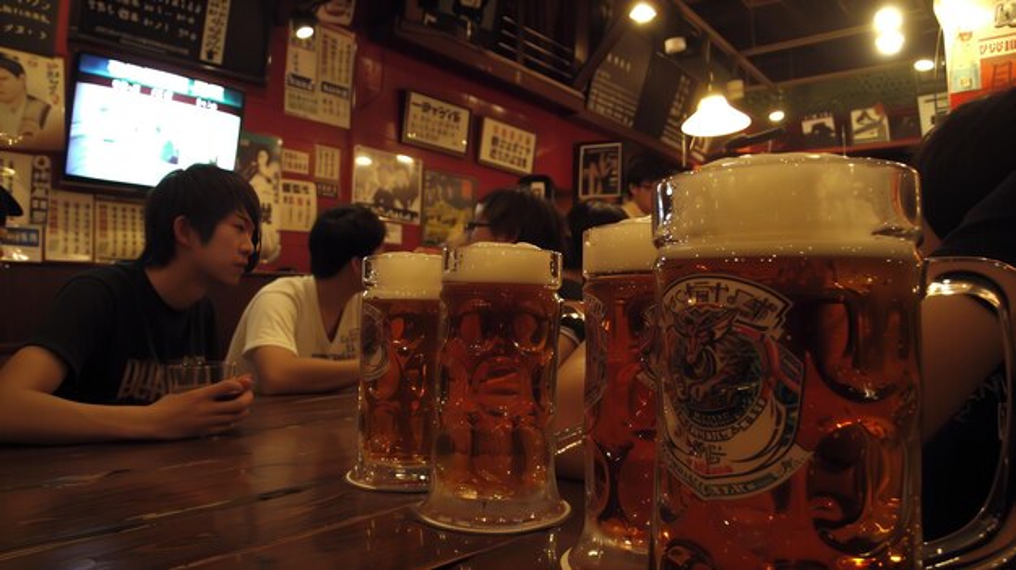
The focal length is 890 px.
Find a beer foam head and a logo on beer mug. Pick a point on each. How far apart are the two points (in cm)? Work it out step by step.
Beer foam head: pixel (789, 202), depth ≈ 35.1 cm
Logo on beer mug: pixel (729, 387), depth ≈ 34.7 cm
Offset across the image ≈ 7.7 cm
Depth offset = 35.1 - 34.7 = 0.4 cm
Distance = sqrt(offset across the image^2 + depth offset^2) = sqrt(7.7^2 + 0.4^2) = 7.7 cm
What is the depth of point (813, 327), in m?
0.34
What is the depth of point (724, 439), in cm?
34.5
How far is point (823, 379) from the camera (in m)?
0.34
